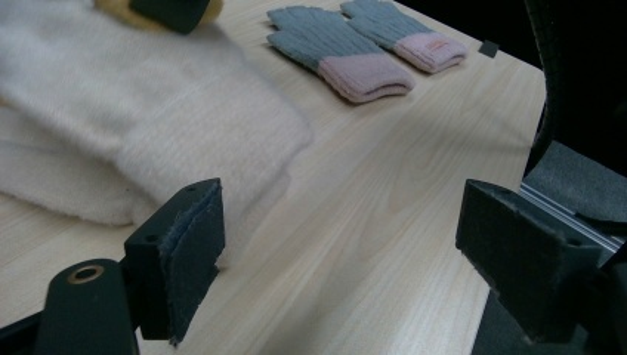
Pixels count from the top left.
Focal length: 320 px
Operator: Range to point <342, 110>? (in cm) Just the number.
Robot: 26.2
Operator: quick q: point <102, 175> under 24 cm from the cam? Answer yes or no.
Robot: Yes.
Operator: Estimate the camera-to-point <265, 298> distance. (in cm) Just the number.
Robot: 15.2
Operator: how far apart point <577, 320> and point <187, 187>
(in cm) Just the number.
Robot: 9.6
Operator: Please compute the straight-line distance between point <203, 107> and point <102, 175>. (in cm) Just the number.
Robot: 7.2
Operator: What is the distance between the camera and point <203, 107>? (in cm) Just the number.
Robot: 12.7
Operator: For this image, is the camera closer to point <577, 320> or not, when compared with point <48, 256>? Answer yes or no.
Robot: Yes.
